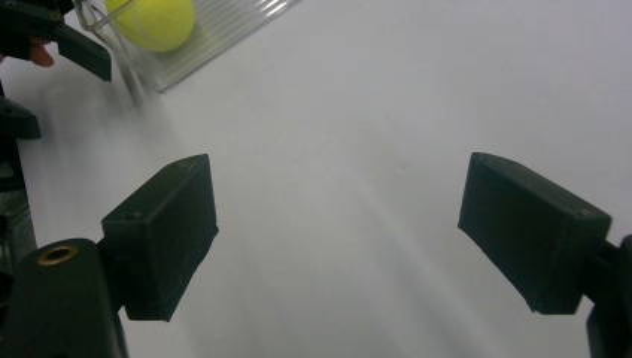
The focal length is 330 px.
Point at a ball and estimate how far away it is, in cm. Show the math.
Location: (154, 21)
Edges: (117, 26), (194, 26)
Size in pixels = 194 - 117 = 77 px
Actual size: about 5.9 cm
Depth = focal length * actual size / size in pixels = 330 * 5.9 / 77 = 25.3 cm
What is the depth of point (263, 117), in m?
0.24
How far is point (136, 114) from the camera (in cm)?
28.2
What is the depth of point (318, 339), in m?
0.17
